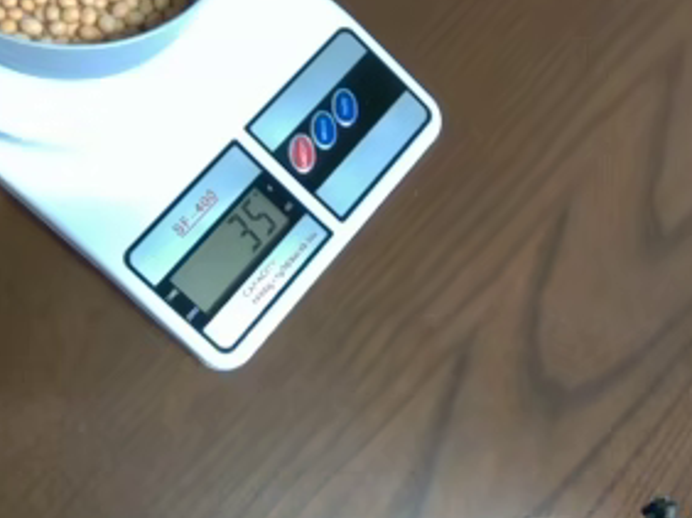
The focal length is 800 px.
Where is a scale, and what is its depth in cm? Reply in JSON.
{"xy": [212, 163], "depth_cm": 31.4}
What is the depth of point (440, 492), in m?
0.323
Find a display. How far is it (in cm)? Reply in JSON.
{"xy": [249, 231], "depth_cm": 31.4}
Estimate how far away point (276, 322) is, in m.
0.312
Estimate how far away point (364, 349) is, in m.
0.331
